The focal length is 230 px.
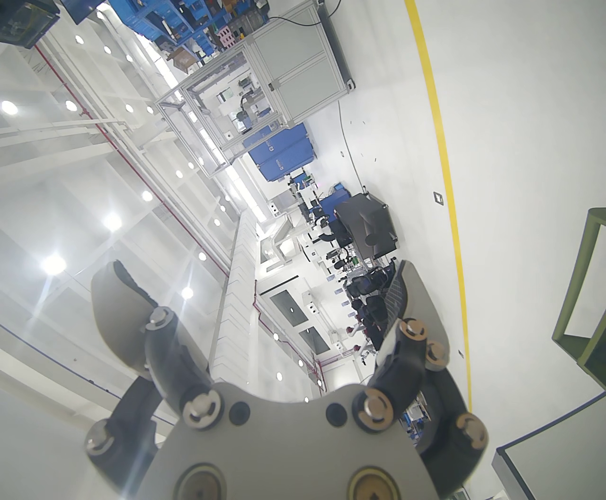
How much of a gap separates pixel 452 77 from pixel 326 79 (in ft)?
4.532

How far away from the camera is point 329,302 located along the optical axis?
720.1 cm

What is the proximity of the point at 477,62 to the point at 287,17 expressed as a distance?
1741mm

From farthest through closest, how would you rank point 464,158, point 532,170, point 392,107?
point 392,107 → point 464,158 → point 532,170

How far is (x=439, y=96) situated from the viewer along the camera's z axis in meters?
1.140

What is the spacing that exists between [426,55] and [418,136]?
527 millimetres

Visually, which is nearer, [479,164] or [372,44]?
[479,164]

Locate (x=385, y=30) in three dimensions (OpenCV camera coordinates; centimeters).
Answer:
(59.6, -139.2, 129.8)

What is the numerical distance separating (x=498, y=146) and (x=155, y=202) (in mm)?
5961

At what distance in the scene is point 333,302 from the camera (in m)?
7.182

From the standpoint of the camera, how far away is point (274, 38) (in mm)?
1844

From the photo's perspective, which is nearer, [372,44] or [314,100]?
[372,44]

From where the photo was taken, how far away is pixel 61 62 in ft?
13.098

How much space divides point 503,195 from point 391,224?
2153mm

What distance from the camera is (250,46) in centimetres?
182.4

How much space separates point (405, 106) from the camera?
4.933 ft

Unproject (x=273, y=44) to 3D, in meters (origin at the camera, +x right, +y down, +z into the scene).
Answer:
(-0.140, -1.829, 1.866)

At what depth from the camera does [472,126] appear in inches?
40.10

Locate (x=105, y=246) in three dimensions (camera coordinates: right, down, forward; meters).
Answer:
(-3.191, -0.116, 3.736)

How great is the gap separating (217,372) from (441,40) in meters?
5.017

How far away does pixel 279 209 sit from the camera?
26.970ft

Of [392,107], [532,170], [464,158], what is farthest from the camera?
[392,107]
